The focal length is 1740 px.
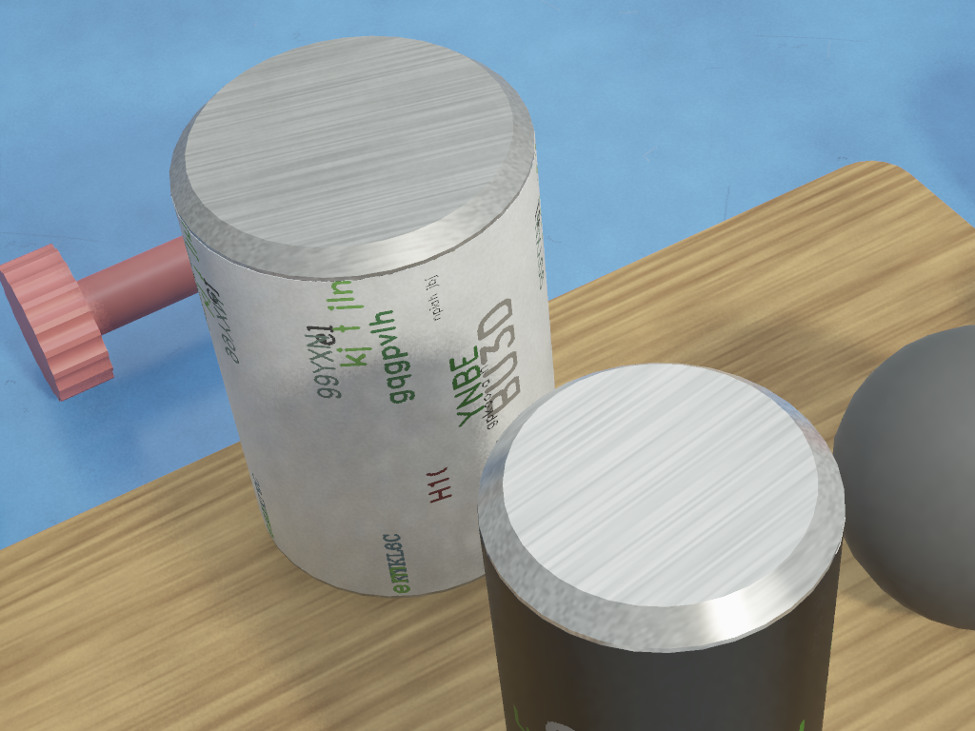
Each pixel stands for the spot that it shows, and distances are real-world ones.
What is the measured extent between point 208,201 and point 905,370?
146mm

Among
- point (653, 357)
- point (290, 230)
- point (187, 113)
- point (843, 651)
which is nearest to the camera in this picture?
point (290, 230)

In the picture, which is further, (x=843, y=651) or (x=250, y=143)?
(x=843, y=651)

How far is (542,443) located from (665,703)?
0.041 m

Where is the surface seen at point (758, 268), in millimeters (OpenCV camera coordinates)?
(73, -26, 468)

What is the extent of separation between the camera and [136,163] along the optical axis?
521 mm

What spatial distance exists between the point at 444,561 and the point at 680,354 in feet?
0.315

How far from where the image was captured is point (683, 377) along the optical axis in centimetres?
26.2

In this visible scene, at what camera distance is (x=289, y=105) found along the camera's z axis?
13.97 inches

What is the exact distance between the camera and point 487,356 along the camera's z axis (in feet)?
1.160

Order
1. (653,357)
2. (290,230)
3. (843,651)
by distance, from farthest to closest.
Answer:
(653,357)
(843,651)
(290,230)

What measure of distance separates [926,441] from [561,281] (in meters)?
0.147

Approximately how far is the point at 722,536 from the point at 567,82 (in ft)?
1.021

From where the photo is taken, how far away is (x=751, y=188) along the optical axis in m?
0.491

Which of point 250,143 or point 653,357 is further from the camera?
point 653,357

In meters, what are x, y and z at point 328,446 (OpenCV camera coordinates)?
(-0.033, 0.017, 0.361)

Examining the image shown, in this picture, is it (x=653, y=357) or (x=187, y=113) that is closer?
(x=653, y=357)

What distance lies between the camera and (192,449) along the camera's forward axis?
0.440m

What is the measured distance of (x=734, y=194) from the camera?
49.0 cm

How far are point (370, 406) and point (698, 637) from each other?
131 millimetres

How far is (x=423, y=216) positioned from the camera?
32.8 cm

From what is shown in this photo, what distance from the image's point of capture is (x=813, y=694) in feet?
0.863

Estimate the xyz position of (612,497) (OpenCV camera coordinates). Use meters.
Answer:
(0.018, 0.019, 0.247)
